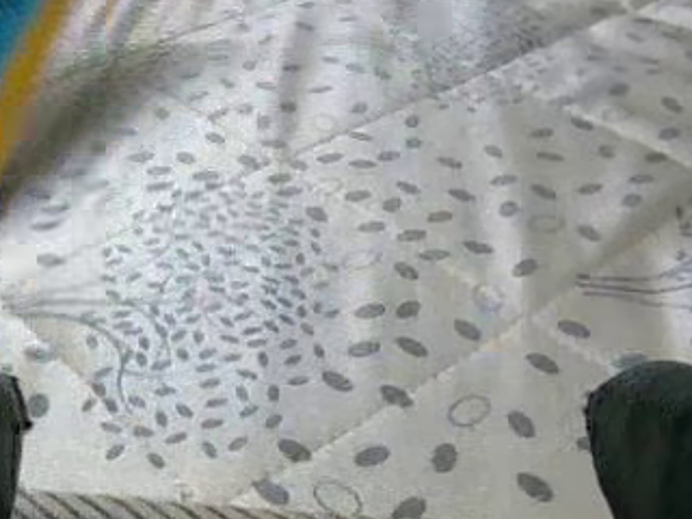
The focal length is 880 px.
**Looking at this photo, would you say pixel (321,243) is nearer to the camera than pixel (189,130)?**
Yes.

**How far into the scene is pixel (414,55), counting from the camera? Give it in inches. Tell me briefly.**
Close to 13.9 inches.

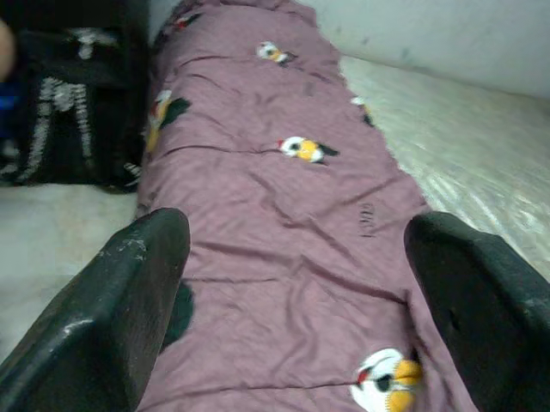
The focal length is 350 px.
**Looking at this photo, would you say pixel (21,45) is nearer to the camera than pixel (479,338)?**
No.

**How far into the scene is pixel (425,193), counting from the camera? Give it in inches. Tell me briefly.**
Close to 29.9 inches.

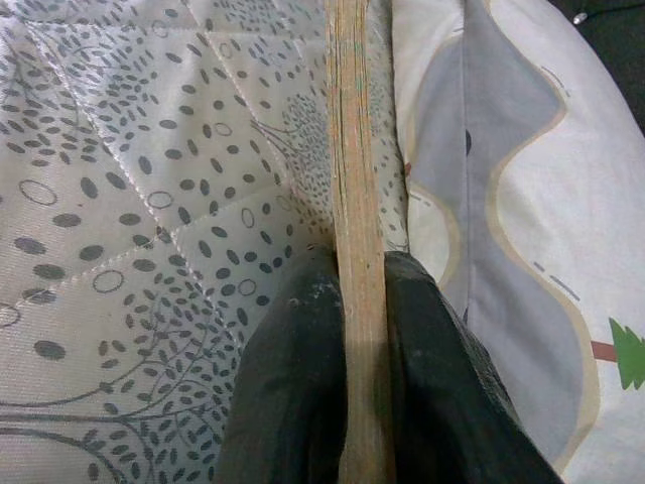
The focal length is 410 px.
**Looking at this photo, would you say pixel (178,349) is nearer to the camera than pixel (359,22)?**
No.

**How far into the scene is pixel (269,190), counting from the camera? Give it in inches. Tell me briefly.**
Close to 9.2 inches.

